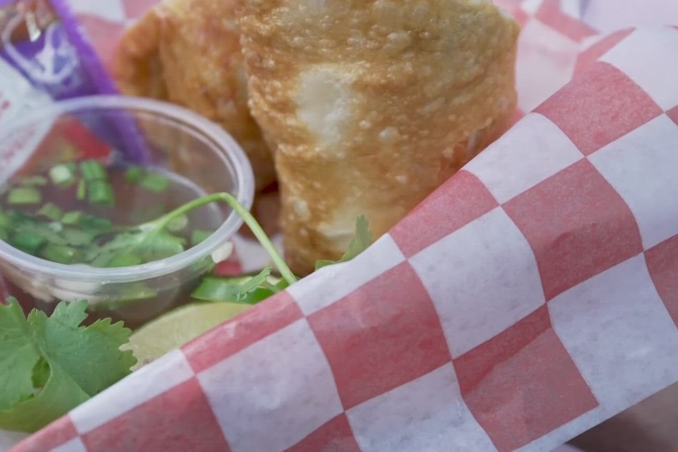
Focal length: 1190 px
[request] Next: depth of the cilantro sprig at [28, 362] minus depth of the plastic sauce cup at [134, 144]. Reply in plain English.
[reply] Close to -9.0 centimeters.
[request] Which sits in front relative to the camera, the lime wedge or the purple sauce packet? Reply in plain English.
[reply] Looks like the lime wedge.
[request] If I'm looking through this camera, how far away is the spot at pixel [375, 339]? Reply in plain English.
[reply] I'd estimate 20.4 centimeters.
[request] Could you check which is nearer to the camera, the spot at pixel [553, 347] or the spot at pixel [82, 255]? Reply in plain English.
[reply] The spot at pixel [553, 347] is nearer.
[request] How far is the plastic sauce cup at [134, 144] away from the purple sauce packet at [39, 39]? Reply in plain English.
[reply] That's roughly 3.8 centimeters.
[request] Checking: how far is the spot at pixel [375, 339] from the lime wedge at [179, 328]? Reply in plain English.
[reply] I get 4.8 centimeters.
